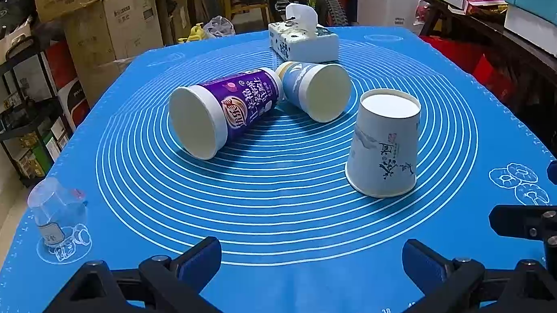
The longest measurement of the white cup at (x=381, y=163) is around 96 mm.
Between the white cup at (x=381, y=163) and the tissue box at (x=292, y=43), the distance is 306 mm.
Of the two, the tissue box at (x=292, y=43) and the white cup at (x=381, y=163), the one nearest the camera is the white cup.
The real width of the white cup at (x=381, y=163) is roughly 56 mm.
